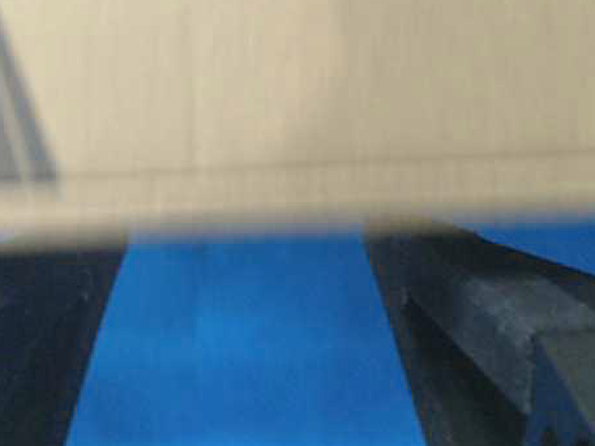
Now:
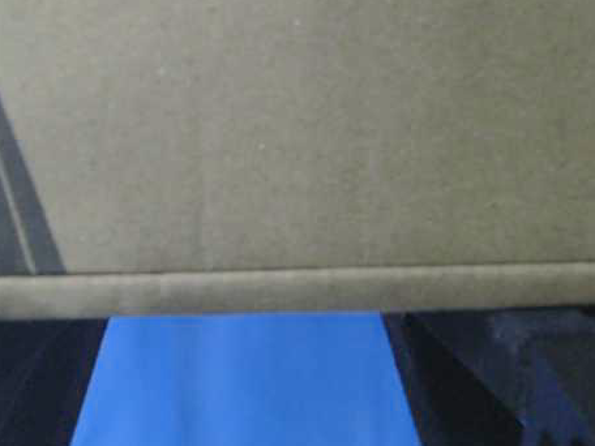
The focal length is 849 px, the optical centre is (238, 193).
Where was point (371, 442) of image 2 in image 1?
out of view
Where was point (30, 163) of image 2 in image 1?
moved
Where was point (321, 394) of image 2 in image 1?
out of view
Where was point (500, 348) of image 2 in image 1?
on the gripper
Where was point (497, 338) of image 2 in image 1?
on the gripper
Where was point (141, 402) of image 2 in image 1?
out of view
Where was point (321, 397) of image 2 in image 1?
out of view
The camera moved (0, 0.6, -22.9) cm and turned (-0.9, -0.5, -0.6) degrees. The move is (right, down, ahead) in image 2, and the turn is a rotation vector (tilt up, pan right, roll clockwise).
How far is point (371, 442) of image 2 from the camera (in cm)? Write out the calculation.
Match in image 1: out of view, so can't triangulate
Depth by eye ≈ 40.6 cm
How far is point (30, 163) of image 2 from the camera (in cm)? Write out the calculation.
Match in image 1: it moved, so can't triangulate
Depth by eye ≈ 9.0 cm
